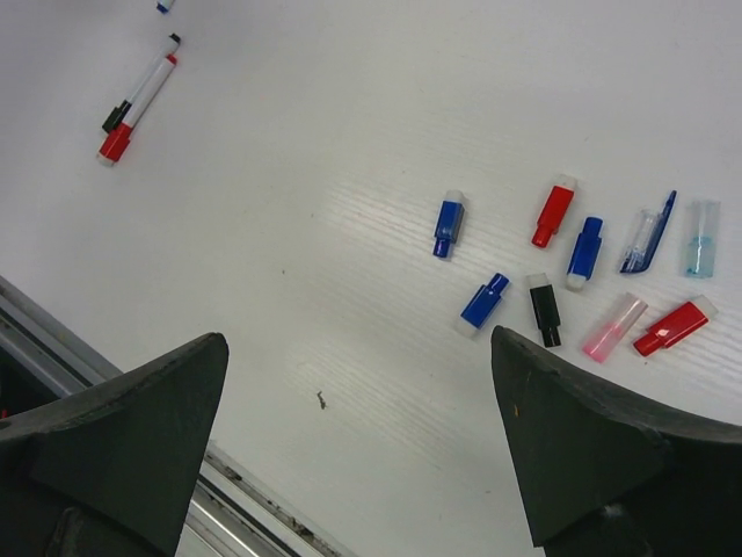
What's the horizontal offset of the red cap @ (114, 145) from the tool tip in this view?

From here, 0.216m left.

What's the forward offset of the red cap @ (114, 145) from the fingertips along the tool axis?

Roughly 0.260m ahead of the tips.

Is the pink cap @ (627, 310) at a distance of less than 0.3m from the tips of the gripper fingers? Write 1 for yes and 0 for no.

1

